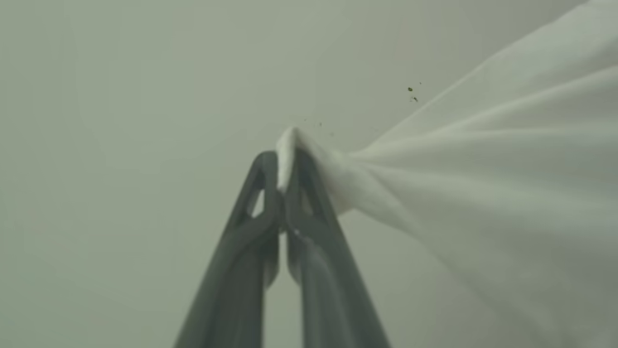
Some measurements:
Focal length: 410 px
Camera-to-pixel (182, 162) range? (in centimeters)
42.5 cm
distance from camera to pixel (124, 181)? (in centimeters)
43.1 cm
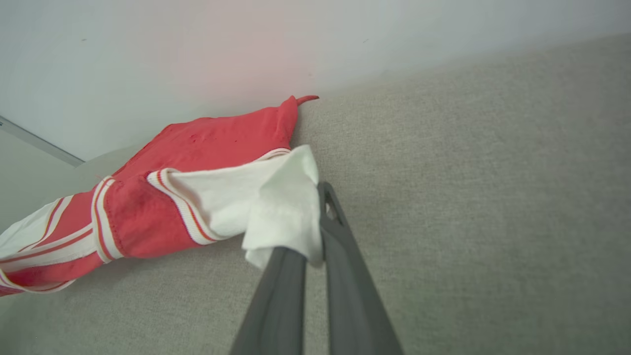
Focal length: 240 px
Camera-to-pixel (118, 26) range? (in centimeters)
38.4 cm
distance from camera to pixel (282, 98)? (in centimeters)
46.8 cm
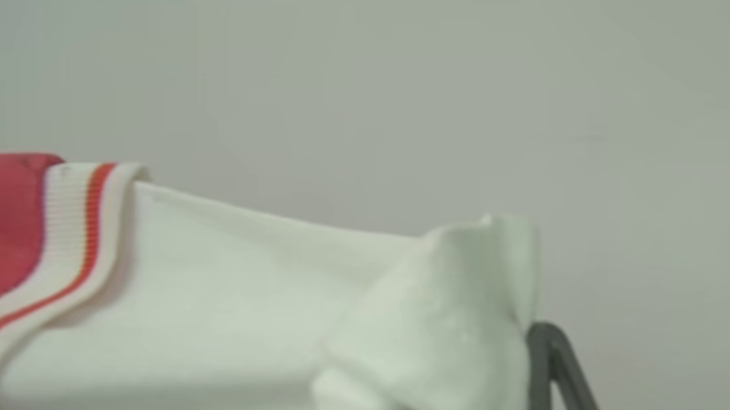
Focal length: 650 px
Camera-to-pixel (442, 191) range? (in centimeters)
35.8 cm
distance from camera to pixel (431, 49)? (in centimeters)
35.2 cm
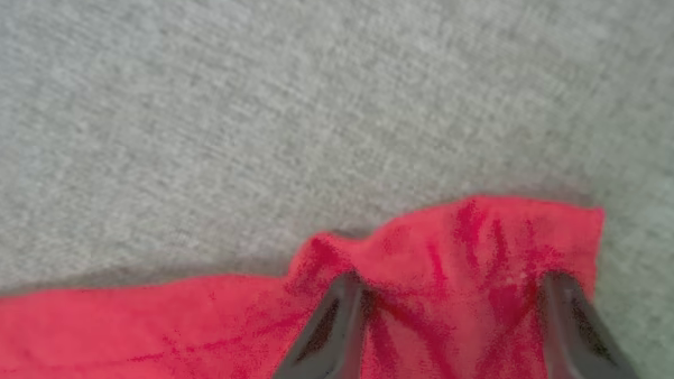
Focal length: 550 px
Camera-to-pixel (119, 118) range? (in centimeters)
11.1 cm
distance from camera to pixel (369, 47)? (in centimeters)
9.3 cm
